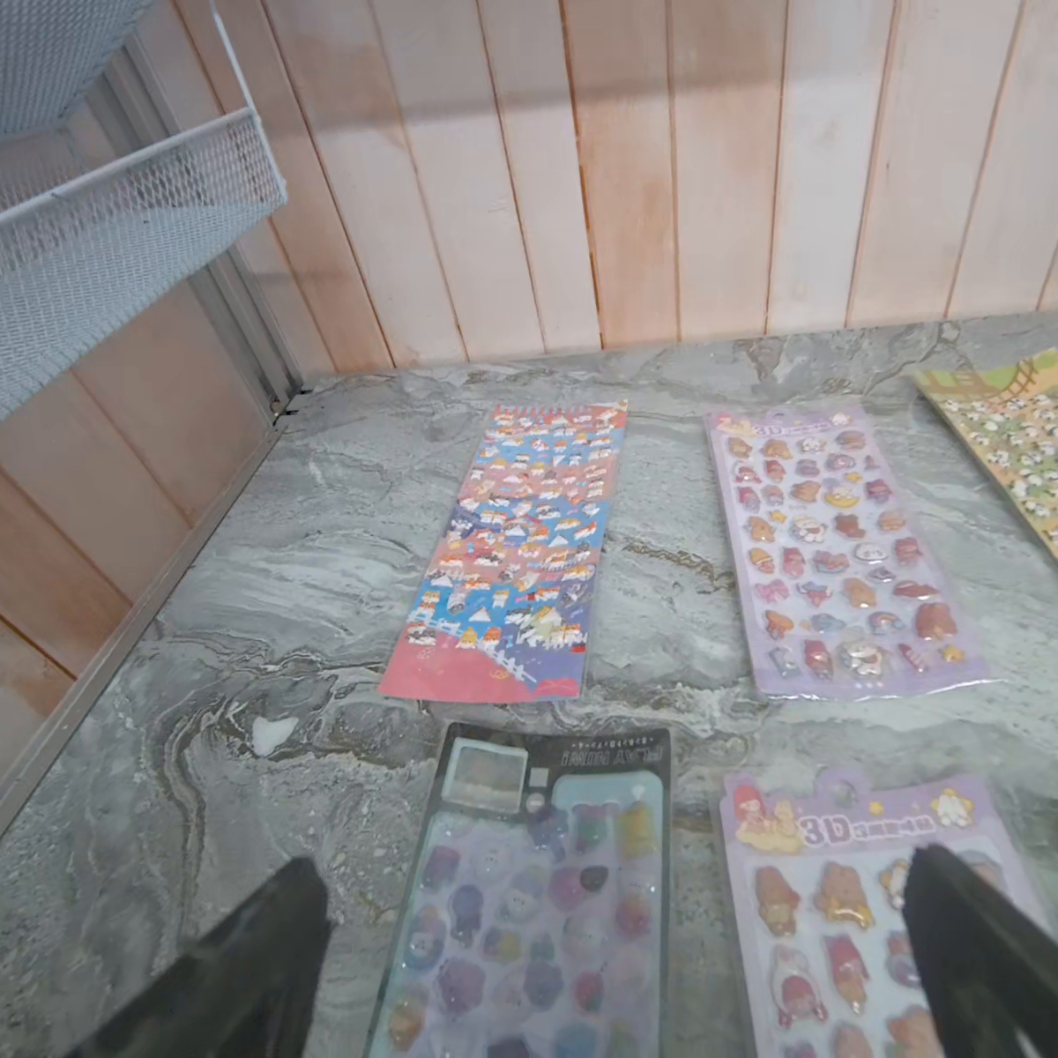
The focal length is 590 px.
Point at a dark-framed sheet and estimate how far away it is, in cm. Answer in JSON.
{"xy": [537, 916], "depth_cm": 20.1}
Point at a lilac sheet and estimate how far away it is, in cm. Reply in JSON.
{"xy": [822, 925], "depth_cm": 19.1}
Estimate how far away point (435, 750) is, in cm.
24.9
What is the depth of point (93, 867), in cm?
23.2
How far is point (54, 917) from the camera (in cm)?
22.1
